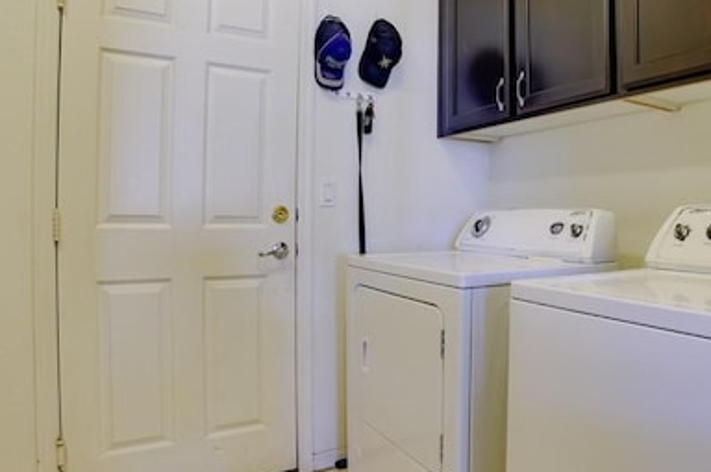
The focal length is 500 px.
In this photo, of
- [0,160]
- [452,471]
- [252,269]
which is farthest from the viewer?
[252,269]

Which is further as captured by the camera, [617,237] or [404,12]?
[404,12]

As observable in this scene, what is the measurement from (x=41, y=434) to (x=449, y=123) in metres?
1.87

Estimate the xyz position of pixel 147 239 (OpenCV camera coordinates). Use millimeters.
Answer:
(-716, 9, 1898)

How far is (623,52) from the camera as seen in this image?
1421mm

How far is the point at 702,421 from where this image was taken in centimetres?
74

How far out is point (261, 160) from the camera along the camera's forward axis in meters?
2.03

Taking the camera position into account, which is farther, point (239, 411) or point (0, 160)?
point (239, 411)

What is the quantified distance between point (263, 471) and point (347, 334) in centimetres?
61

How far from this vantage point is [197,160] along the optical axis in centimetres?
194

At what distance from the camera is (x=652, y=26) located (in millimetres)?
1328

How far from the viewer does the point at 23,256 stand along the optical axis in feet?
5.80

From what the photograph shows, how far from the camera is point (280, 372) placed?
2087 millimetres

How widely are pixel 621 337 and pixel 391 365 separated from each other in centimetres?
91

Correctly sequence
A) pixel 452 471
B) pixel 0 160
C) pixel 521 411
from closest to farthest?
pixel 521 411
pixel 452 471
pixel 0 160

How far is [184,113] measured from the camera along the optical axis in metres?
1.92

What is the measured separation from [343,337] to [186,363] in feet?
1.99

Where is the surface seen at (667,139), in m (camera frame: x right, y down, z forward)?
(1.09, -0.34, 1.61)

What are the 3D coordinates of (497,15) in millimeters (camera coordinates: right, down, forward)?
(571, -879, 1924)

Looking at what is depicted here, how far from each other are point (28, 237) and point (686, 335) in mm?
1866

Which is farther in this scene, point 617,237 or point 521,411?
point 617,237

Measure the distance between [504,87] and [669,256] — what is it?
36.1 inches

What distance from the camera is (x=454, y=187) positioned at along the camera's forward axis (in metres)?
2.37
